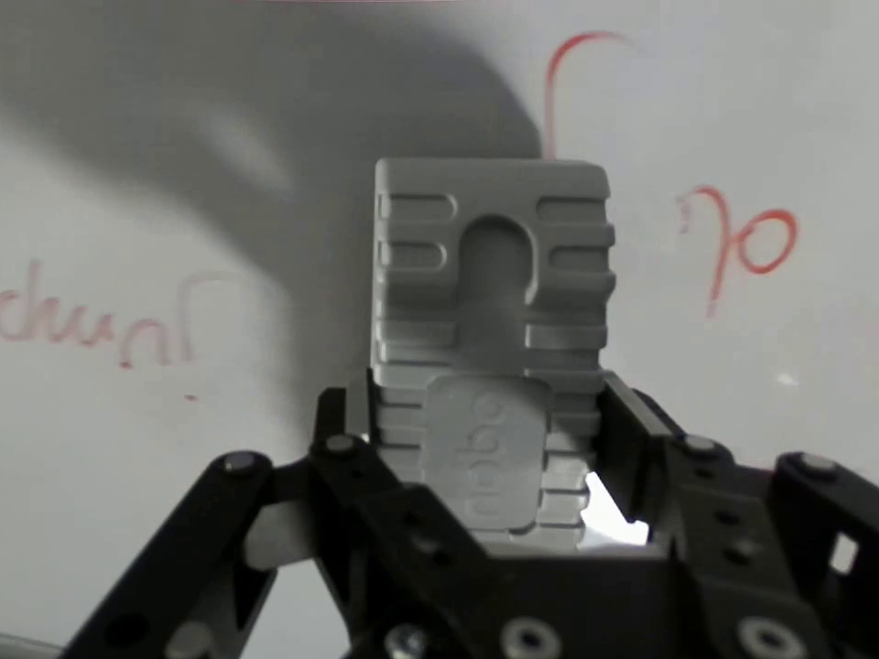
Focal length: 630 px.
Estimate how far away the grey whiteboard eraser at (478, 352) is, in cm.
15.0
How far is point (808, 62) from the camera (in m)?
0.19
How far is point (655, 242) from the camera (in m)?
0.21
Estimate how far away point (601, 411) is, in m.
0.15
